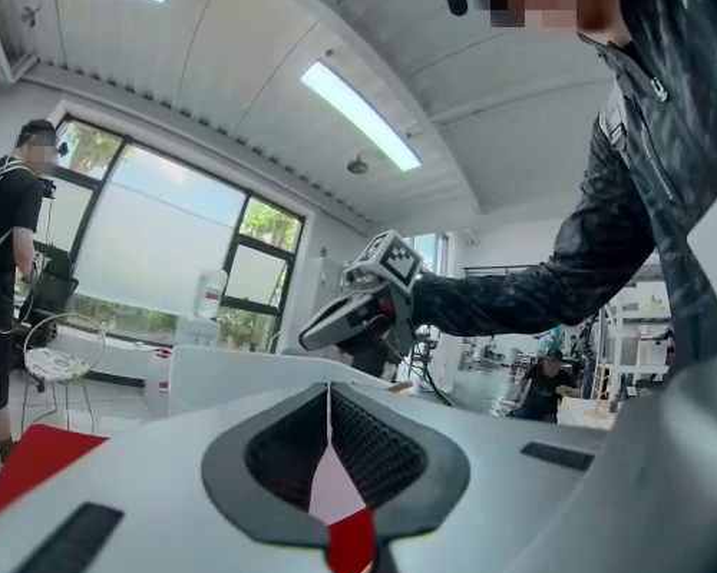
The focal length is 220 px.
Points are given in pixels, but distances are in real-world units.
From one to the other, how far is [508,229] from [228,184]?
8.456 m

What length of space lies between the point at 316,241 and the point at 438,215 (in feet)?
6.131

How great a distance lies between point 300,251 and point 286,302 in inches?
32.22

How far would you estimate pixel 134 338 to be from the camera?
5.559ft

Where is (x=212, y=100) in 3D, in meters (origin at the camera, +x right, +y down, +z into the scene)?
(-1.408, -1.864, 1.435)

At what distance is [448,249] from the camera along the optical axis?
24.960ft

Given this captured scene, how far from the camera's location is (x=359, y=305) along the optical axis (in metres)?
0.266

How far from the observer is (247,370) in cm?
39.0

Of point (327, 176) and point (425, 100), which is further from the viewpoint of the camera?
point (327, 176)

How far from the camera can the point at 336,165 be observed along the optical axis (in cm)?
246.1

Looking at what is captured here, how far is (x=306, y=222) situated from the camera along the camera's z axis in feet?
10.694

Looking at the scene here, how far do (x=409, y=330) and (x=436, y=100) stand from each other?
2052 mm

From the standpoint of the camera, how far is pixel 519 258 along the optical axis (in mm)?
6572

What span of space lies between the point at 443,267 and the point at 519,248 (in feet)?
8.962

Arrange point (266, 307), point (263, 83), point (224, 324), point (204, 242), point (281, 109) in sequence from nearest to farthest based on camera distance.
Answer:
point (263, 83)
point (281, 109)
point (204, 242)
point (224, 324)
point (266, 307)

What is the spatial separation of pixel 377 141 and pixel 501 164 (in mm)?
1462

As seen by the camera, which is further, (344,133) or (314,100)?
(344,133)

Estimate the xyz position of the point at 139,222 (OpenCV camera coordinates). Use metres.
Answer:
(-2.497, -0.713, 1.705)

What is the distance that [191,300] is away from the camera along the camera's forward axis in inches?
89.33

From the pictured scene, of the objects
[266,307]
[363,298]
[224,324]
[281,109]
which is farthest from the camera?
[266,307]

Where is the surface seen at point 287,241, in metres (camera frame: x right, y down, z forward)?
(-1.090, -0.698, 3.177)

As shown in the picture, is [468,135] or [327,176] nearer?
[468,135]

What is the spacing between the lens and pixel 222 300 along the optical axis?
8.455ft
